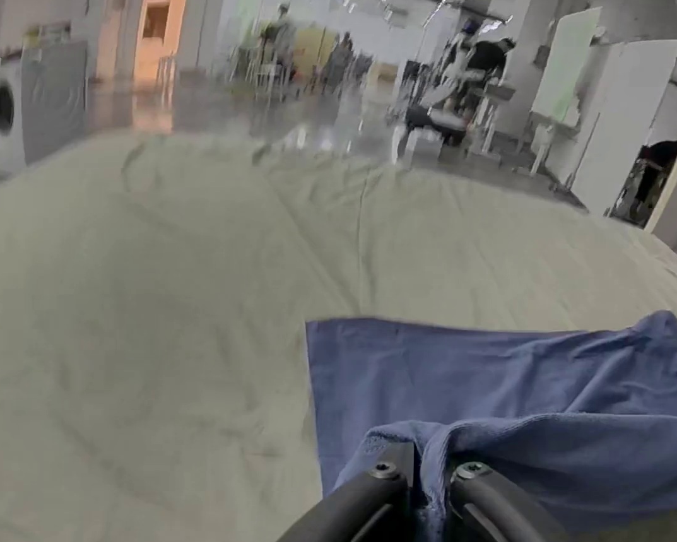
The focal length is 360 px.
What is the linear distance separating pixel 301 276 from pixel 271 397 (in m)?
0.187

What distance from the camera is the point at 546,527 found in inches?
2.03

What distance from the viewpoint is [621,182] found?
2.167 m

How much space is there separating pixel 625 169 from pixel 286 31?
17.695 feet

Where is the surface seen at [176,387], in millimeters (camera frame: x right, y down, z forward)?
(-147, 98, 293)

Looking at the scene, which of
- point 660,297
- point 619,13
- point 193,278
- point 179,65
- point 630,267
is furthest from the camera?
point 179,65

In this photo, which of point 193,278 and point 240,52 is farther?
point 240,52

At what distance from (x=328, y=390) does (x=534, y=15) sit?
6.447 meters

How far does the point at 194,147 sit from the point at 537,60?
5845mm

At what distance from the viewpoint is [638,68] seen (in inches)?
78.81

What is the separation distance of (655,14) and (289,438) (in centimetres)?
815.3

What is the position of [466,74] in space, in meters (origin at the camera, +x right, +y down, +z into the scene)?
(1.288, -2.197, 3.412)

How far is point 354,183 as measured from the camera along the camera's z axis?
30.62 inches

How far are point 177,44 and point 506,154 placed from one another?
6242 mm

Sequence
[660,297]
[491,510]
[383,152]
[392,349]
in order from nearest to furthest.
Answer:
[491,510] → [392,349] → [660,297] → [383,152]

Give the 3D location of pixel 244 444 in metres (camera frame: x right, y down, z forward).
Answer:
(-0.079, 0.132, 0.258)

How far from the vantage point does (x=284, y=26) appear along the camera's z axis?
5081 millimetres

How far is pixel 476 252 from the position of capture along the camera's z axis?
592mm

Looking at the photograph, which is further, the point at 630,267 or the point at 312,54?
the point at 312,54

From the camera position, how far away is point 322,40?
5744 millimetres

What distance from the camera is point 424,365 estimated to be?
1.138 feet

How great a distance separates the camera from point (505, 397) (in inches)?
12.49

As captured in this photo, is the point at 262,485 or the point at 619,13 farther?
the point at 619,13
